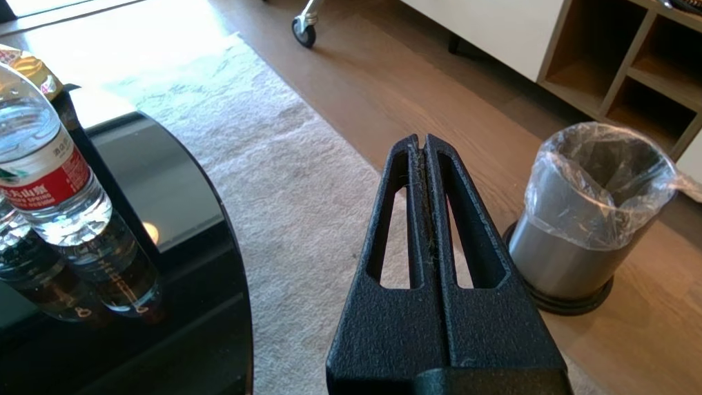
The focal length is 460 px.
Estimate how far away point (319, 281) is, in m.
0.898
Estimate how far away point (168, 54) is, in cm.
142.9
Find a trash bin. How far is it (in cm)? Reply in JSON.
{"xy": [573, 225], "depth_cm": 67.3}
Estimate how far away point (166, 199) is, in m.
0.465
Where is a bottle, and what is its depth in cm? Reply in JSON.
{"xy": [0, 117], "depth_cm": 32.1}
